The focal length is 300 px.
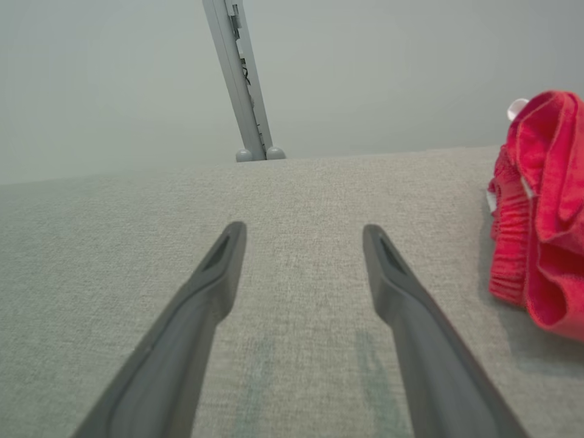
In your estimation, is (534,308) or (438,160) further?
(438,160)

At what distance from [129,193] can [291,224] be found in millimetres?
193

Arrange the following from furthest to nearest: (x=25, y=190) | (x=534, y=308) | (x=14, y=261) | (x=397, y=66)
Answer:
(x=397, y=66)
(x=25, y=190)
(x=14, y=261)
(x=534, y=308)

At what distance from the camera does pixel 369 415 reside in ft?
0.381

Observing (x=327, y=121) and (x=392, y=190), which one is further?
(x=327, y=121)

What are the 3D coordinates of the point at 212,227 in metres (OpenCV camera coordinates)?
(-0.061, 0.006, 0.233)

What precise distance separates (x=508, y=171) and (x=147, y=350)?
181 millimetres

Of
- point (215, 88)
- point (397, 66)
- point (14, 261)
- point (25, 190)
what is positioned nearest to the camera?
point (14, 261)

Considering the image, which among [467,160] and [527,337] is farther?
[467,160]

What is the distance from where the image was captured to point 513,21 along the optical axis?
0.423 metres

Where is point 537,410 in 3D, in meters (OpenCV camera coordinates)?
(0.095, 0.074, 0.106)

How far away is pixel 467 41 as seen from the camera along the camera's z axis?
17.80 inches

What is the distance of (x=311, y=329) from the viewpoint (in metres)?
0.149

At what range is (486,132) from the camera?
53.4cm

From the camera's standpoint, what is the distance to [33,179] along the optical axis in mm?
820

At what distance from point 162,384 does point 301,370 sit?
0.293ft

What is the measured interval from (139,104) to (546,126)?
0.689 meters

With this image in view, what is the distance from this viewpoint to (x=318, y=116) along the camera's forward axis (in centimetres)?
57.9

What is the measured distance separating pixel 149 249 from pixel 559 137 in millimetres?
251

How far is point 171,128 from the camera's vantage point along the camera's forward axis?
0.651m

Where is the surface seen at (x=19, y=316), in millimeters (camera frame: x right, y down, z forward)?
(-172, 62, 190)

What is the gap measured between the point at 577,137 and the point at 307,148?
0.528m

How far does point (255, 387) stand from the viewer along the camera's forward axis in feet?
0.432
